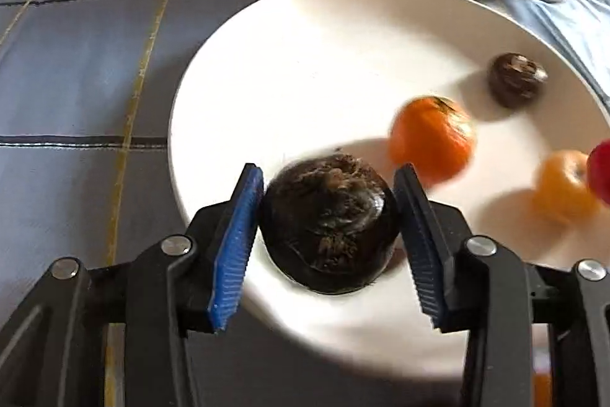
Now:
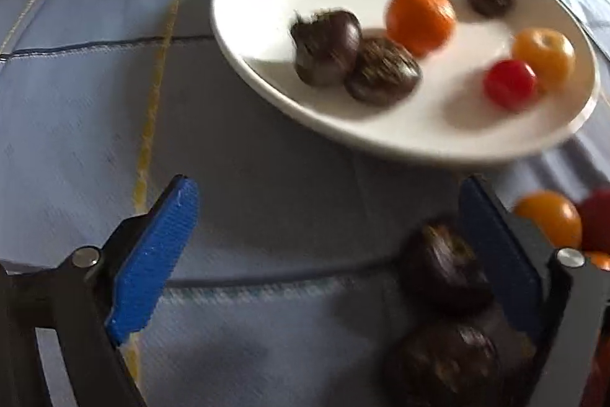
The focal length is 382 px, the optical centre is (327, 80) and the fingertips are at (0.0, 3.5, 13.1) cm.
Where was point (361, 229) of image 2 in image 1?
out of view
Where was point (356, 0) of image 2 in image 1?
[357, 84]
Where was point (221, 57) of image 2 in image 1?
[172, 191]
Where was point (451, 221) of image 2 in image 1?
out of view
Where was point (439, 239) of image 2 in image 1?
out of view
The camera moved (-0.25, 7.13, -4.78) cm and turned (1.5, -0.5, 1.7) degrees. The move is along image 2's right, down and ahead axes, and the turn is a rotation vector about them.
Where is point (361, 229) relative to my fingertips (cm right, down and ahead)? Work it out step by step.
Same point in image 1: out of view, so can't triangulate
Estimated depth ≈ 15.9 cm
Right of the camera ≈ 1.5 cm
Down from the camera ≈ 6.6 cm
From the fingertips = (right, down, depth) - fingertips = (1.5, 6.6, 15.9) - (0.0, 3.5, 13.1) = (1.5, 3.1, 2.8) cm
Between the fingers? no
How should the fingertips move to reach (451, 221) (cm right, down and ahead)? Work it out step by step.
Same point in image 1: out of view, so can't triangulate
Estimated depth ≈ 14.6 cm
Right of the camera ≈ 5.2 cm
Down from the camera ≈ 5.9 cm
From the fingertips = (right, down, depth) - fingertips = (5.2, 5.9, 14.6) - (0.0, 3.5, 13.1) = (5.2, 2.4, 1.5) cm
Between the fingers? no
